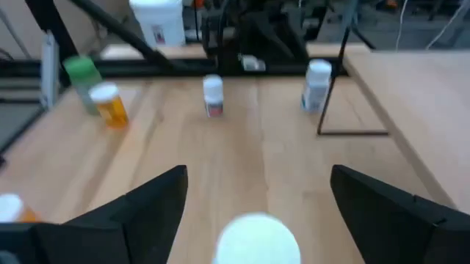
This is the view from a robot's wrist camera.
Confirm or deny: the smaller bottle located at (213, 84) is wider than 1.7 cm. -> yes
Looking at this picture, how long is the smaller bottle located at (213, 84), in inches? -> I make the smaller bottle located at (213, 84) about 3.0 in.
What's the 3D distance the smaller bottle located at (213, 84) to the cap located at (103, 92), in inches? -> The distance is about 7.2 in.
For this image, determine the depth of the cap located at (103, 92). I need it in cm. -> It's roughly 39.2 cm from the lens.
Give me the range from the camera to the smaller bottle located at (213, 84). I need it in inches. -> It's about 15.8 in away.
